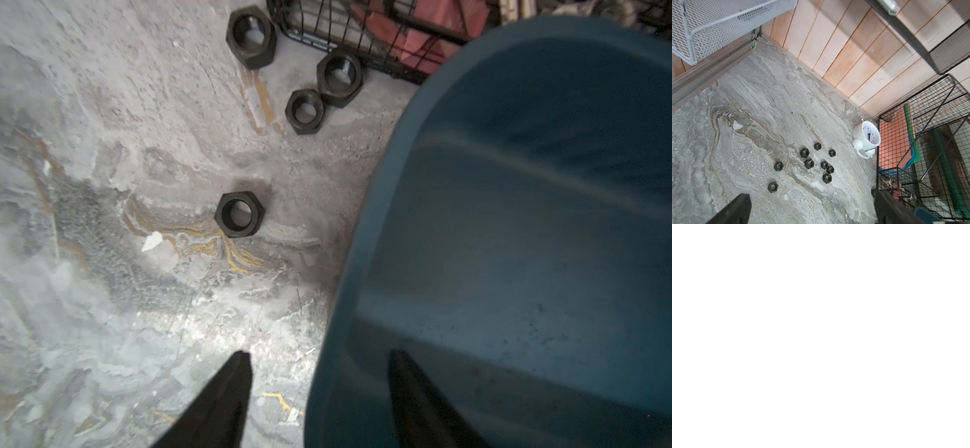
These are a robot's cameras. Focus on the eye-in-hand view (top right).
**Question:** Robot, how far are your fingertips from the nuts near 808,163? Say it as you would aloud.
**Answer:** twenty-four centimetres

